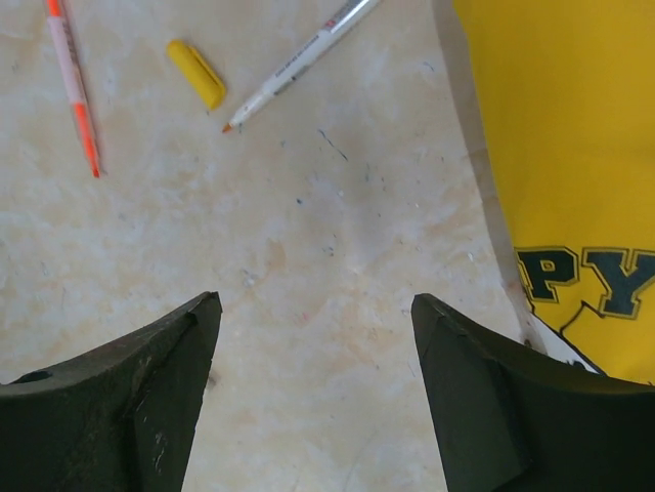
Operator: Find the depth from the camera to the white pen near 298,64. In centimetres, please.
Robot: I'd estimate 22.3 cm.
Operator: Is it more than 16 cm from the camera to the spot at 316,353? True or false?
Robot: True
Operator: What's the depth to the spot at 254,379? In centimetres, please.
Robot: Looks like 27.9 cm.
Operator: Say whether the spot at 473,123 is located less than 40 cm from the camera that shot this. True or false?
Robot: True
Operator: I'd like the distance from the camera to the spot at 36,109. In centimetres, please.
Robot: It's about 25.8 cm away.
